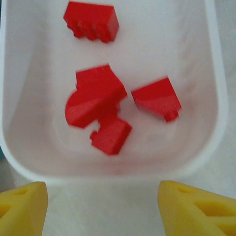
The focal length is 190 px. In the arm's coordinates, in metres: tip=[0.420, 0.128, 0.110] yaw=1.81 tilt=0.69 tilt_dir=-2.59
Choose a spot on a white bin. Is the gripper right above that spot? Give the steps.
White bin: pixel (175, 44)
Where the gripper would land: (114, 183)
Error right in the image ≈ 0.052 m
Error up in the image ≈ 0.122 m
Image right, in the arm's axes = (cos(yaw), sin(yaw)) = (cos(1.81), sin(1.81)) = (-0.237, 0.972)
Image up, in the arm's axes = (-sin(yaw), cos(yaw)) = (-0.972, -0.237)
Move = error right × image right + error up × image up = 0.052 × (-0.237, 0.972) + 0.122 × (-0.972, -0.237) = (-0.131, 0.022) m
New position = tip + move = (0.420, 0.128) + (-0.131, 0.022) = (0.289, 0.150) m
Distance to move = √((-0.131)² + 0.022²) = 0.133 m
Lined up (within 0.02 m)? 0.133 ≥ 0.02, so no
